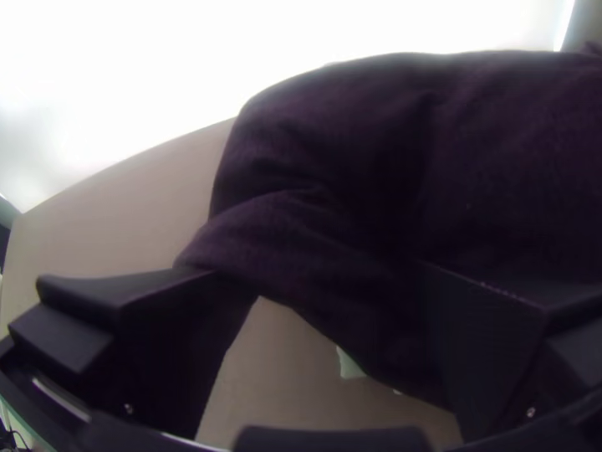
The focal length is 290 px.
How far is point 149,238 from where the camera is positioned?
312 millimetres

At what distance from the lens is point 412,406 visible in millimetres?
175

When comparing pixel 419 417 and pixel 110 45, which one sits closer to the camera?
pixel 419 417

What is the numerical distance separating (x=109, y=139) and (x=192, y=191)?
0.337 meters

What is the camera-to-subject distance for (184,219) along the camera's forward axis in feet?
0.997

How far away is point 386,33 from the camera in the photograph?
1.198 ft

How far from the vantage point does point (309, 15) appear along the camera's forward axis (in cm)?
35.2

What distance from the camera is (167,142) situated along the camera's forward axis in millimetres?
369

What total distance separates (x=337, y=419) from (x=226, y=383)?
100 millimetres

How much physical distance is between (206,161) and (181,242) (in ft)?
0.330

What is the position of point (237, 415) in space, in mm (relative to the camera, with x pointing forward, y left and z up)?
(210, 60, -169)

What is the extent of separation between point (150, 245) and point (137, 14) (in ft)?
1.207

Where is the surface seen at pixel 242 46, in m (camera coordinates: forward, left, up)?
(0.392, 0.102, 0.284)

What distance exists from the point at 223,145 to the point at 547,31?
2.004 ft

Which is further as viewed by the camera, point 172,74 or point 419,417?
point 172,74

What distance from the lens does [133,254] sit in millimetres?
312

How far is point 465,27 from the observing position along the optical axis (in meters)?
0.334

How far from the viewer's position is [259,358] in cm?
22.5

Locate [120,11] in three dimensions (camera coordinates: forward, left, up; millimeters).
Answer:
(299, 313, 330)

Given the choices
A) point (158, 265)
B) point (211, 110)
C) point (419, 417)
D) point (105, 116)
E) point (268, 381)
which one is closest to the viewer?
point (419, 417)

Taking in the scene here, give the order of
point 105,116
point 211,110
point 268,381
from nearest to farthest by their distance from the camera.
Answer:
point 268,381, point 211,110, point 105,116

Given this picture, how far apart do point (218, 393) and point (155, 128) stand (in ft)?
1.274
